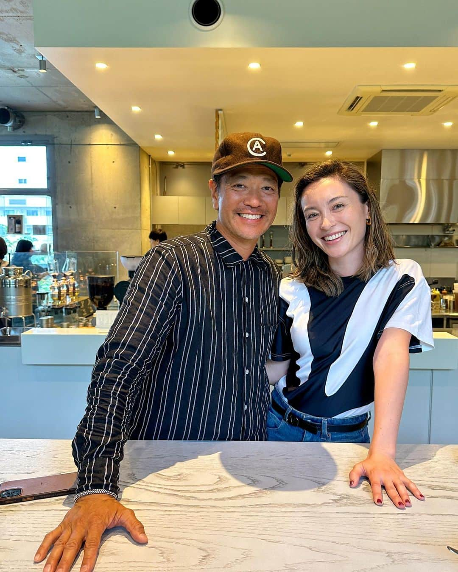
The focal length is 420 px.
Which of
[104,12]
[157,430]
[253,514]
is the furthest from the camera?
[104,12]

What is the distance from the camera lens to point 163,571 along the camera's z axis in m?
0.68

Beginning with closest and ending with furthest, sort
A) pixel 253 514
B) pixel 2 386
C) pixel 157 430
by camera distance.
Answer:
pixel 253 514, pixel 157 430, pixel 2 386

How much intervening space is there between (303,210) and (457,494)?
0.87 metres

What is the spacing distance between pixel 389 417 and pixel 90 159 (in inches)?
259

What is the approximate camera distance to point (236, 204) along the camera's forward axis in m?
1.32

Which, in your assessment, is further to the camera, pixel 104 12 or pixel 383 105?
pixel 383 105

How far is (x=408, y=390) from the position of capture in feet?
7.64

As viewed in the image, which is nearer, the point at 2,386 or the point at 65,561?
the point at 65,561

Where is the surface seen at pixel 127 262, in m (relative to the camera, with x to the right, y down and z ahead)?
(-0.71, -0.16, 2.95)

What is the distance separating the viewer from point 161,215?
734cm

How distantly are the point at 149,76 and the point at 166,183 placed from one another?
4.44 m

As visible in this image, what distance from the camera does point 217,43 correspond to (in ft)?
9.49

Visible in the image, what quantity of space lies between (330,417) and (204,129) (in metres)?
4.68

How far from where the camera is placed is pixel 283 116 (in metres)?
4.65

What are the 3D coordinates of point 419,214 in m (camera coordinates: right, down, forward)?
(2.97, -1.11, 6.53)

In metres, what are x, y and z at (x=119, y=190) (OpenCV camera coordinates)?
(-1.73, -1.50, 6.61)

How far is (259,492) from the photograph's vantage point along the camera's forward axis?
90 centimetres

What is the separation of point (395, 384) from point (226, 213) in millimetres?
707

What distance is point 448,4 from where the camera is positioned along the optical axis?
9.01ft

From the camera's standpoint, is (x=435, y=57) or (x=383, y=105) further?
(x=383, y=105)

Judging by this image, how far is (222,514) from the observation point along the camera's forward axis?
32.5 inches

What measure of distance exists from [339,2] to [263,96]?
128 centimetres
